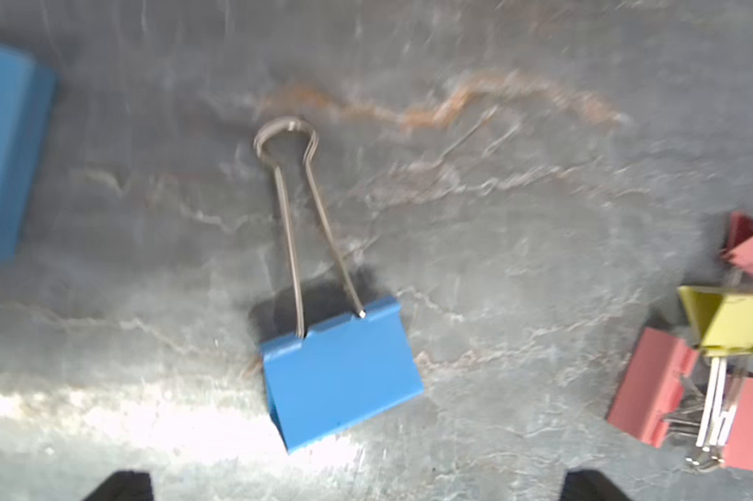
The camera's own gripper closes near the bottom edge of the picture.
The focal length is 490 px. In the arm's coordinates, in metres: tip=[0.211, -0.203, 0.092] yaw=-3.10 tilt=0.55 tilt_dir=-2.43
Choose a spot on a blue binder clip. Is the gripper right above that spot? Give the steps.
Blue binder clip: at (338, 372)
Going straight down, the gripper lands at: (242, 342)
Error right in the image ≈ 0.028 m
Error up in the image ≈ -0.008 m
Image right, in the arm's axes = (cos(yaw), sin(yaw)) = (cos(-3.10), sin(-3.10)) = (-0.999, -0.042)
Image up, in the arm's axes = (-sin(yaw), cos(yaw)) = (0.042, -0.999)
Move = error right × image right + error up × image up = 0.028 × (-0.999, -0.042) + (-0.008) × (0.042, -0.999) = (-0.028, 0.007) m
Goal = tip + move = (0.211, -0.203) + (-0.028, 0.007) = (0.183, -0.196) m
Distance to move = √((-0.028)² + 0.007²) = 0.029 m
Lined up (within 0.02 m)? 0.029 ≥ 0.02, so no
